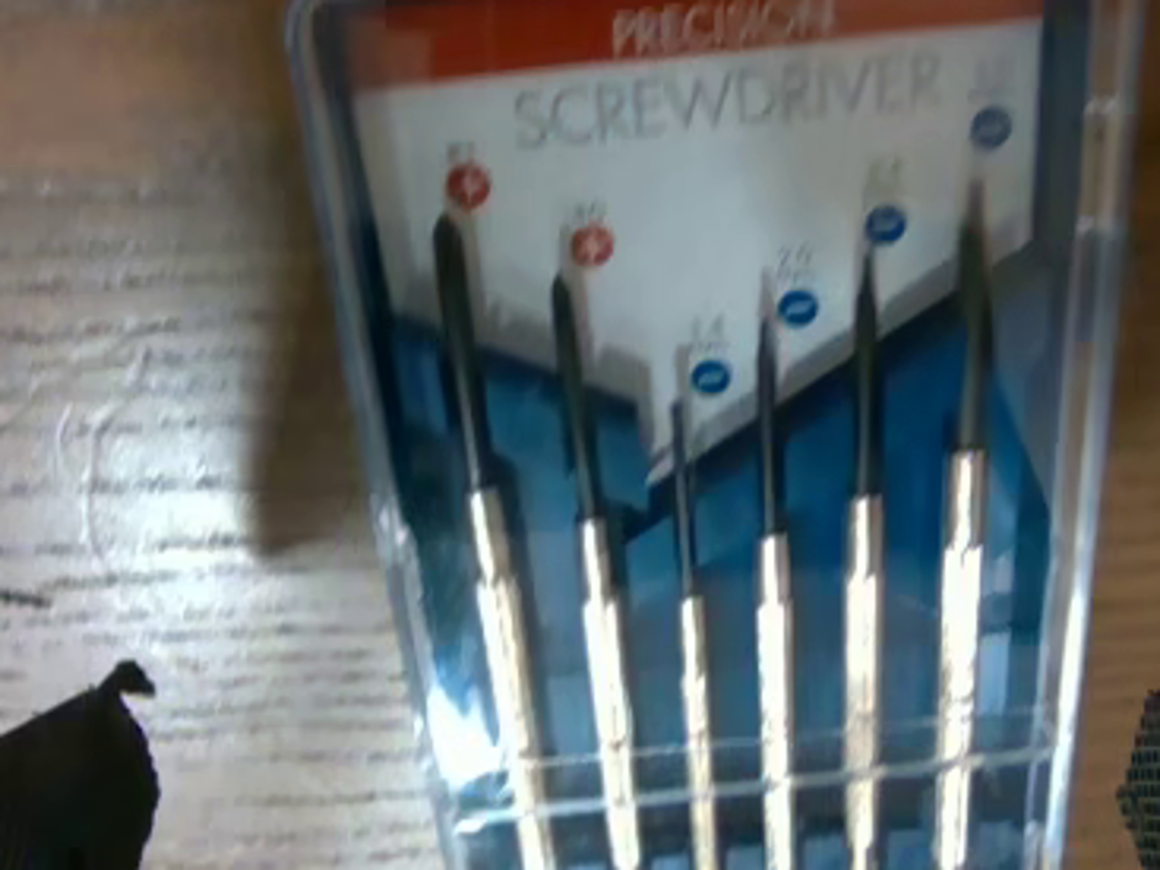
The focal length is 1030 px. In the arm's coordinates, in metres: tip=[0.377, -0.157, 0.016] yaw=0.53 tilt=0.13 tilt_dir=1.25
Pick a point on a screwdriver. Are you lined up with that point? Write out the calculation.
Screwdriver: pixel (500, 609)
Where the gripper would land: (608, 634)
Offset right in the image: about -0.012 m
Offset up in the image: about 0.003 m
Image right, in the arm's axes = (cos(yaw), sin(yaw)) = (cos(0.53), sin(0.53)) = (0.863, 0.506)
Image up, in the arm's axes = (-sin(yaw), cos(yaw)) = (-0.506, 0.863)
Move = offset right * image right + offset up * image up = -0.012 * (0.863, 0.506) + 0.003 * (-0.506, 0.863) = (-0.012, -0.003) m
Goal = tip + move = (0.377, -0.157) + (-0.012, -0.003) = (0.365, -0.160) m
Distance to move = sqrt((-0.012)^2 + (-0.003)^2) = 0.012 m
Lined up (within 0.02 m)? 0.012 < 0.02, so yes
